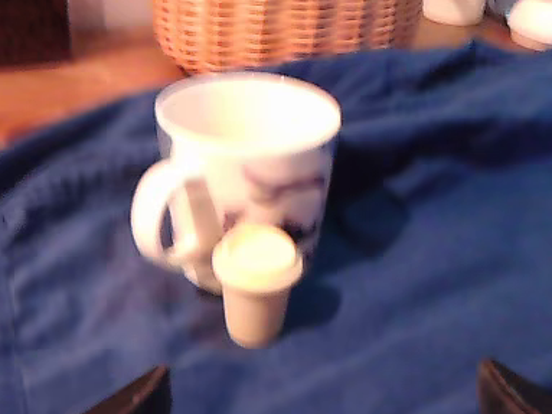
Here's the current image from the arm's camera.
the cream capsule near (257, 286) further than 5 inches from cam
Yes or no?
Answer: Yes.
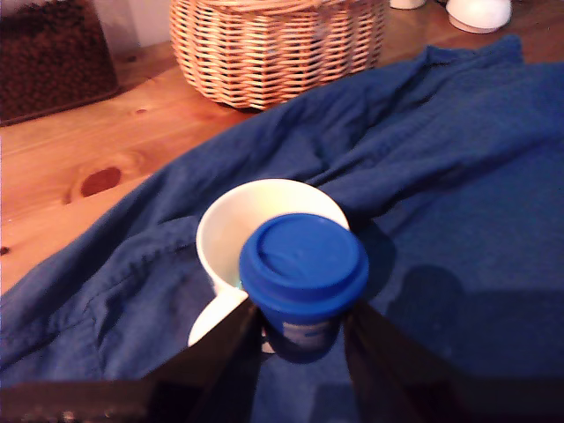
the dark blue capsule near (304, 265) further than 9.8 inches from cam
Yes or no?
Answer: No.
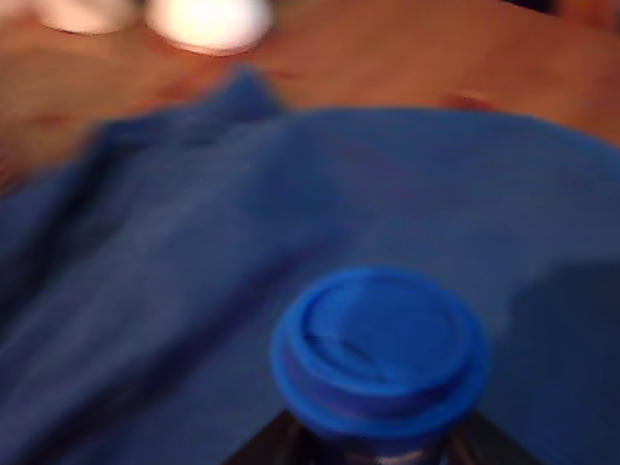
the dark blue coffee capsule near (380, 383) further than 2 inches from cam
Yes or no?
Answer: Yes.
